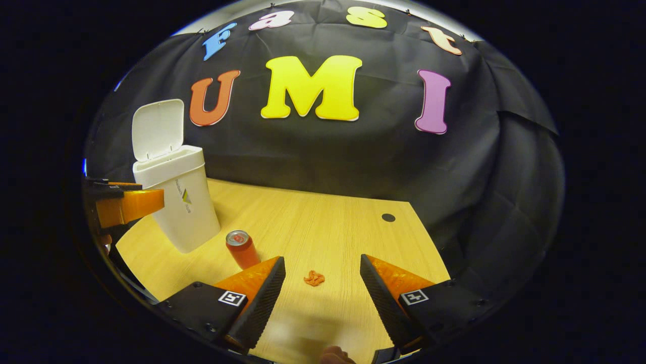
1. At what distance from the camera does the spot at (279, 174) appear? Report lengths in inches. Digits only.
26.0
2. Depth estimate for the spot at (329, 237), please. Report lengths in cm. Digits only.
46.1
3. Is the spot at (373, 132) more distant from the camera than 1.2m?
No
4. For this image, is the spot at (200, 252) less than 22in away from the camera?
Yes
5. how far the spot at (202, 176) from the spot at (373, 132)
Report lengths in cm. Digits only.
55.8
